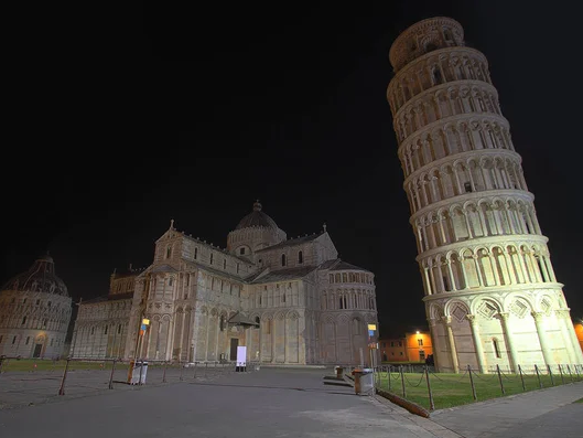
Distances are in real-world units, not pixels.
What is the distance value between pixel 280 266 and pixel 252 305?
30.5 ft

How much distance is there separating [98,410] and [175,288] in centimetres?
3761

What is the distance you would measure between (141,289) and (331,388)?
3887cm

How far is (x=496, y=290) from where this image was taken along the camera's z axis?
2574 centimetres

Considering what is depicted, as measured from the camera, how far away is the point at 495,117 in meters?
31.3

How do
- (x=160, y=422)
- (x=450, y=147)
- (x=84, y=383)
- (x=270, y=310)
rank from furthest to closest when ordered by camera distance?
(x=270, y=310) > (x=450, y=147) > (x=84, y=383) > (x=160, y=422)

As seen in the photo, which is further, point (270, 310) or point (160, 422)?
point (270, 310)

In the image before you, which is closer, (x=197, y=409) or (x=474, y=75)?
(x=197, y=409)

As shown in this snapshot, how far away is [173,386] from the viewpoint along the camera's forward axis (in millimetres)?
14889

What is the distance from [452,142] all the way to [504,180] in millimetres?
5458

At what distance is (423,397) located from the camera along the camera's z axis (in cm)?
1127

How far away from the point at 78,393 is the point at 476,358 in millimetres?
25932

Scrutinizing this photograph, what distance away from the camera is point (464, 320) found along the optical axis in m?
26.8

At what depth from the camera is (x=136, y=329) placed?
145 ft

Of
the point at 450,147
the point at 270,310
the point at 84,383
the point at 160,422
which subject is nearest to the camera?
the point at 160,422

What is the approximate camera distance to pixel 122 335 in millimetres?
60197

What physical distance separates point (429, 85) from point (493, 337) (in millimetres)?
24040

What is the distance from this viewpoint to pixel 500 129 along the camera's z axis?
31.4 m

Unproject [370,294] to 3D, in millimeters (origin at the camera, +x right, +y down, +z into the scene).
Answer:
(11760, 11243, 50307)

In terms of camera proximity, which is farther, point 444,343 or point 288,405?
point 444,343

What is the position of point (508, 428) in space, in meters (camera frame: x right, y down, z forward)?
(4.21, 4.08, 6.64)

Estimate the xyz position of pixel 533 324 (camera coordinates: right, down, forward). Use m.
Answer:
(17.48, 7.67, 24.77)

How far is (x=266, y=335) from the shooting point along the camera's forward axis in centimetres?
4723
